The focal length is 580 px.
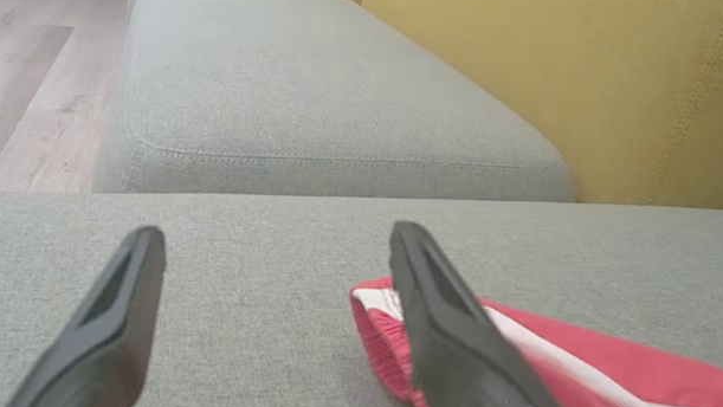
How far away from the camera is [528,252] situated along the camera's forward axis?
0.416 m

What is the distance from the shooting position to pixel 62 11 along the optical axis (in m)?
2.312

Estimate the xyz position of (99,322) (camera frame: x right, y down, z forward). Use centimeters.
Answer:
(-3.7, 1.7, 7.8)

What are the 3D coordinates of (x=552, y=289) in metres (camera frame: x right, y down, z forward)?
(0.115, 0.052, 0.376)

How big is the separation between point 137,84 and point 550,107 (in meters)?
0.561

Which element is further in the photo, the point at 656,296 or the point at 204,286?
the point at 656,296

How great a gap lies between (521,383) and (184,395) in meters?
0.206

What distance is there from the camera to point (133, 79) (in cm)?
71.2

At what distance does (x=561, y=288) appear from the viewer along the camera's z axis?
38.1 centimetres

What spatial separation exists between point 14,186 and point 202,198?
821 millimetres

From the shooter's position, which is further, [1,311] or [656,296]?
[656,296]

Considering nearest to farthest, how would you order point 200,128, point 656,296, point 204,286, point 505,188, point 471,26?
point 204,286 → point 656,296 → point 200,128 → point 505,188 → point 471,26

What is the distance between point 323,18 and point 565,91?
47.3cm

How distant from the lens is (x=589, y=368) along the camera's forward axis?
248 millimetres

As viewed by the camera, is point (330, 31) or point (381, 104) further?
point (330, 31)

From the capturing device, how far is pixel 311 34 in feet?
3.083

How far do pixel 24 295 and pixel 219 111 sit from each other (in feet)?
1.215

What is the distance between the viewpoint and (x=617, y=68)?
743 mm

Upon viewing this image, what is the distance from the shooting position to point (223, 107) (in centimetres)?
63.1

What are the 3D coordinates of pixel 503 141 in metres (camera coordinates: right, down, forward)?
(0.167, -0.075, 0.725)

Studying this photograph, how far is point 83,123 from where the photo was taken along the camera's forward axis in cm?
135.7

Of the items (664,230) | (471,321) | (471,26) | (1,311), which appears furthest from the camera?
(471,26)

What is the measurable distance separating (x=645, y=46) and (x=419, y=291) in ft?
2.356
